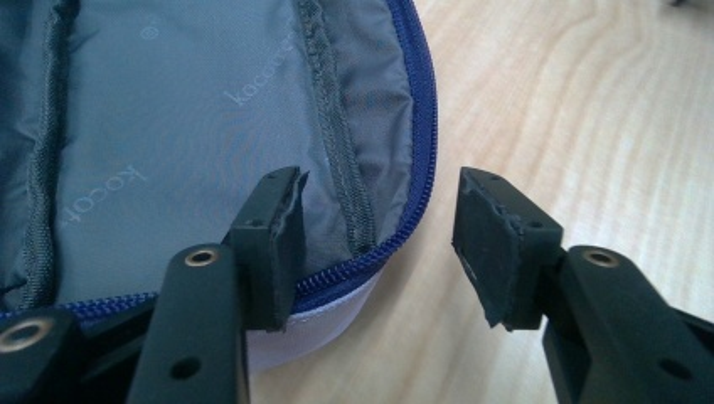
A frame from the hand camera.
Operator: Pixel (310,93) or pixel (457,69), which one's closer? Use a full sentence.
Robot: In the comparison between pixel (457,69) and pixel (310,93), the closer to the camera is pixel (310,93).
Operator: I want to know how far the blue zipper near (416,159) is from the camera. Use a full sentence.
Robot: Relative to the camera, the blue zipper near (416,159) sits at a depth of 0.116 meters.
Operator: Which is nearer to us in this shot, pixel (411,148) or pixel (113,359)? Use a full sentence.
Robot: Looking at pixel (411,148) and pixel (113,359), the camera sits closer to pixel (113,359).
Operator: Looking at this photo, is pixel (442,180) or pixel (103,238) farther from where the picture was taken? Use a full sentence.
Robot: Between pixel (442,180) and pixel (103,238), the object deeper in the scene is pixel (442,180).
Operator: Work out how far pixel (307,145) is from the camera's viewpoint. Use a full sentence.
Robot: Pixel (307,145) lies at roughly 0.124 meters from the camera.
